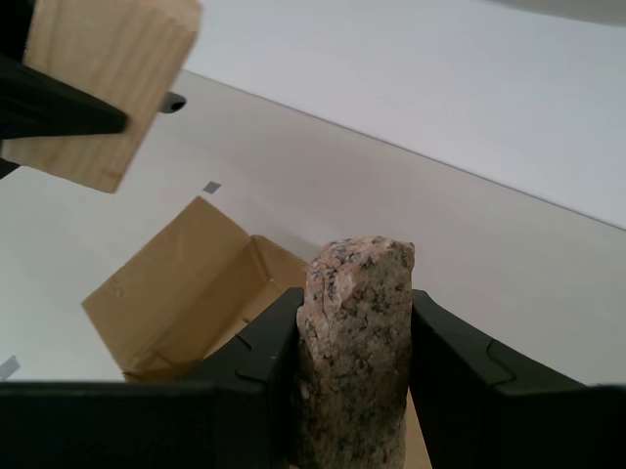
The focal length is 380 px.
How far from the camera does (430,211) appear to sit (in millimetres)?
574

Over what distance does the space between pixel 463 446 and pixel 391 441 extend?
0.87 inches

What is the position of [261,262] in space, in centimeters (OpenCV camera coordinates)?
(-7.0, 3.1, 49.4)

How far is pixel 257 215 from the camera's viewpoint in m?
0.61

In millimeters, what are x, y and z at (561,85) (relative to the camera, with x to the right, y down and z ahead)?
(281, -175, 423)

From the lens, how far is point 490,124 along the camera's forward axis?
518 mm

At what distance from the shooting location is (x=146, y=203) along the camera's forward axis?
656 millimetres

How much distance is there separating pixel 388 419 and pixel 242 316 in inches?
17.46

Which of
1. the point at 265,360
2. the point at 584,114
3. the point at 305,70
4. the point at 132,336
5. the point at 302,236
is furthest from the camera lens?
the point at 305,70

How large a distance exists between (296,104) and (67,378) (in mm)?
583

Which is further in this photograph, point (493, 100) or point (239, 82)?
point (239, 82)

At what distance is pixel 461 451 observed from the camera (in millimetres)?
66

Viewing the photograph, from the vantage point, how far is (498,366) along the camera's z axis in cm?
6.2

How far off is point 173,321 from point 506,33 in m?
0.49

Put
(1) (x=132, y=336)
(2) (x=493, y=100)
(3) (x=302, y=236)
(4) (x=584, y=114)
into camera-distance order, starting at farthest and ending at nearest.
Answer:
(3) (x=302, y=236)
(2) (x=493, y=100)
(4) (x=584, y=114)
(1) (x=132, y=336)

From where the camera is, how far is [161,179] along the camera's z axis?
687 mm

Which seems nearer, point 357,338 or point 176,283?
point 357,338

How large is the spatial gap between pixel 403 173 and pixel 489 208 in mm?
145

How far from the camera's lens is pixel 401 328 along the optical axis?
8.4cm

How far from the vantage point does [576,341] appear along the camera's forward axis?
17.42 inches

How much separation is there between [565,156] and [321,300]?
0.54 m

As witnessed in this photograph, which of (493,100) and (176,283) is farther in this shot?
(493,100)

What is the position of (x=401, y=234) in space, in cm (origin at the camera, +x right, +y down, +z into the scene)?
(12.6, -0.7, 55.7)
